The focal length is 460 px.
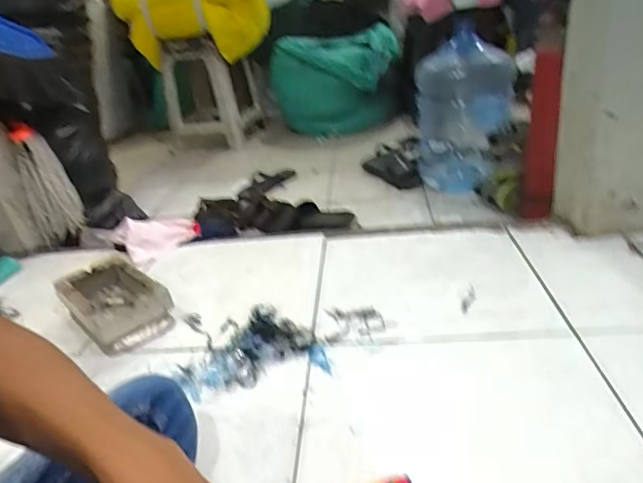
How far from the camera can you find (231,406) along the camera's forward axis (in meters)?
0.640

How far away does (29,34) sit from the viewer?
3.537 feet

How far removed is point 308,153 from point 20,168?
100.3 cm

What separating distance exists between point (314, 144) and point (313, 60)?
1.047ft

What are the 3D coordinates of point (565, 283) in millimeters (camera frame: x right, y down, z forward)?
(399, 68, 754)

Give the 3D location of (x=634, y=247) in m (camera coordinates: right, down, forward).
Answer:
(0.575, 0.012, 0.845)

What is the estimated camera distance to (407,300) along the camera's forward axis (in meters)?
0.801

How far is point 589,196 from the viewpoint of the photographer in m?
0.928

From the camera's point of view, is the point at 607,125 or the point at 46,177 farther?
the point at 46,177

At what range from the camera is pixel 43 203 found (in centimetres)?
112.8

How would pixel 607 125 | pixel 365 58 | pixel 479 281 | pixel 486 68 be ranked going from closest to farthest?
pixel 479 281
pixel 607 125
pixel 486 68
pixel 365 58

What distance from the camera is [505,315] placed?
0.726 meters

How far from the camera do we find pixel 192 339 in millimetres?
776

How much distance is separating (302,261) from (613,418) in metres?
0.594

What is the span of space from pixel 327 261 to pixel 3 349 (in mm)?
681

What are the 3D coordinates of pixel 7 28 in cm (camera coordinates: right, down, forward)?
(-70.0, -47.5, 102.7)

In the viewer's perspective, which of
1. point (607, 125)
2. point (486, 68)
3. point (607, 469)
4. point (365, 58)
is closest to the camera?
point (607, 469)

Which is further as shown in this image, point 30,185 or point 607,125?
point 30,185

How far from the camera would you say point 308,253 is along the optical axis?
3.223ft

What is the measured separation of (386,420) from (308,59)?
4.758 feet

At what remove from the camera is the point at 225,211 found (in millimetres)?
1370

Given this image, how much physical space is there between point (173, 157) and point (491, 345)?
5.533 ft

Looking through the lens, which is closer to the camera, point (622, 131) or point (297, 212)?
point (622, 131)
